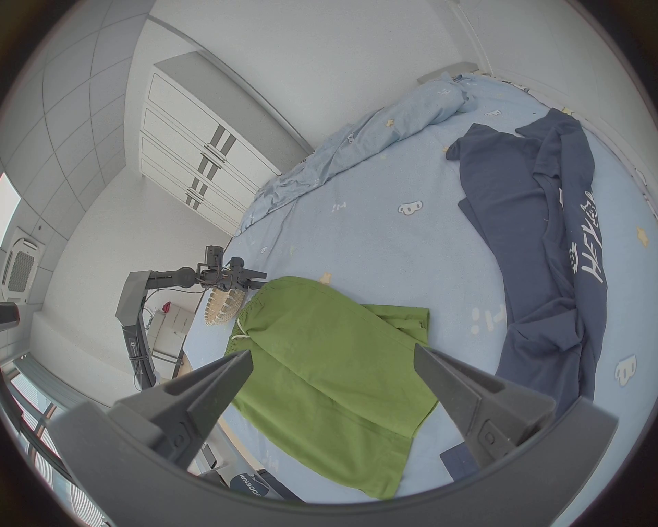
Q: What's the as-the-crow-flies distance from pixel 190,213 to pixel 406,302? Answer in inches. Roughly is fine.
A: about 114 inches
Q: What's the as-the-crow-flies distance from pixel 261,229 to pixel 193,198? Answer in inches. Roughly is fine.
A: about 67 inches
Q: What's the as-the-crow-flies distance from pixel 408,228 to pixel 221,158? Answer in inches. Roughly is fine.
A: about 67 inches
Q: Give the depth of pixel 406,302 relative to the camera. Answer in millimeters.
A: about 248 millimeters
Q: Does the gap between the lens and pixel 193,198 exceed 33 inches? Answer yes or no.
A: yes
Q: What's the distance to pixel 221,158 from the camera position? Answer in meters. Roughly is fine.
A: about 1.28 meters
